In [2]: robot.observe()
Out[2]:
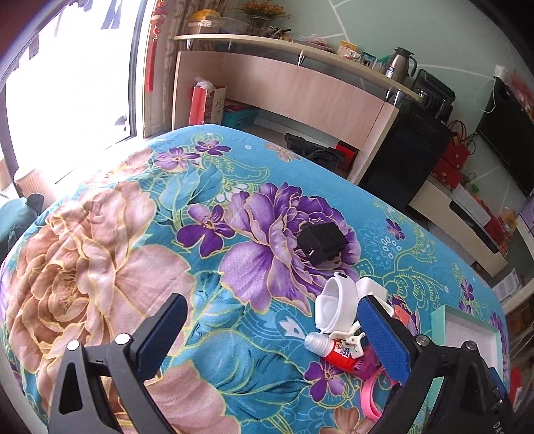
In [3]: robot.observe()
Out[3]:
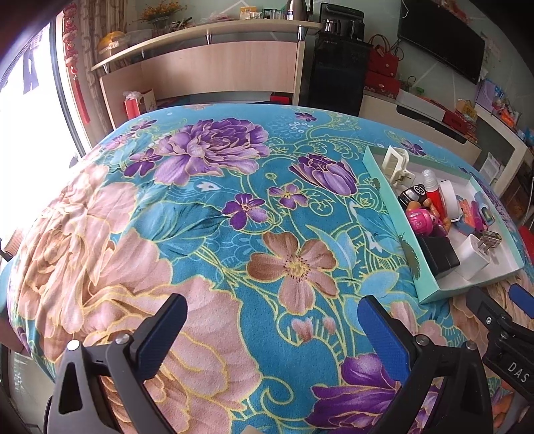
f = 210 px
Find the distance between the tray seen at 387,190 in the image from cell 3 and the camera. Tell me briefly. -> Around 0.206 metres.
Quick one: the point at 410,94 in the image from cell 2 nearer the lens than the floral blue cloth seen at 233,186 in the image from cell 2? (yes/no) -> no
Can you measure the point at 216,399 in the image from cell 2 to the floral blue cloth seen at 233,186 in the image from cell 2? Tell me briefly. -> About 0.257 metres.
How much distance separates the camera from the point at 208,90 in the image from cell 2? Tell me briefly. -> About 0.943 metres from the camera.
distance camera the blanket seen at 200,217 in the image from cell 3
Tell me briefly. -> Roughly 0.193 metres from the viewpoint.
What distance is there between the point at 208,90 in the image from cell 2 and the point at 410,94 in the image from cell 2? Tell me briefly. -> Looks like 1.055 metres.
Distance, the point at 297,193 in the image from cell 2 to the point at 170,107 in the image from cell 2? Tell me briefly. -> My estimate is 1.298 metres.
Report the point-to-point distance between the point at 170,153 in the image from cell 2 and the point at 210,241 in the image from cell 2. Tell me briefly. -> Just about 0.195 metres.
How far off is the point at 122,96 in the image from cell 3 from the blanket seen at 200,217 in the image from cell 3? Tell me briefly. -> I get 1.460 metres.
